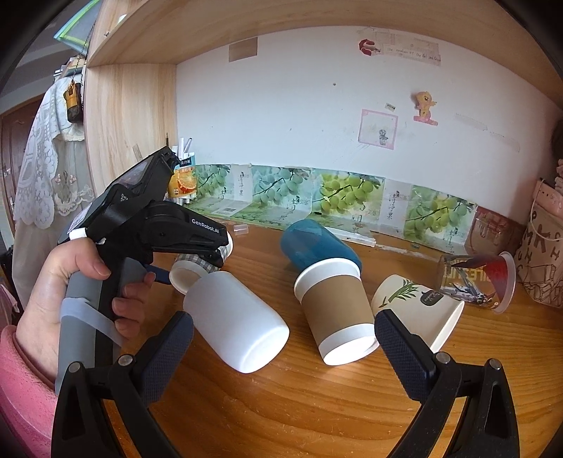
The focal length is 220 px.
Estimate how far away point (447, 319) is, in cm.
13.4
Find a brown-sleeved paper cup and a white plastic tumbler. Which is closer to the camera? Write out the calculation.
Brown-sleeved paper cup: pixel (329, 290), depth ~ 18.3 cm
White plastic tumbler: pixel (245, 331), depth ~ 15.5 cm
Compare the depths: 15.5 < 18.3
Answer: white plastic tumbler
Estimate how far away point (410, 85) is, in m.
0.266
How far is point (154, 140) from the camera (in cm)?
46.5
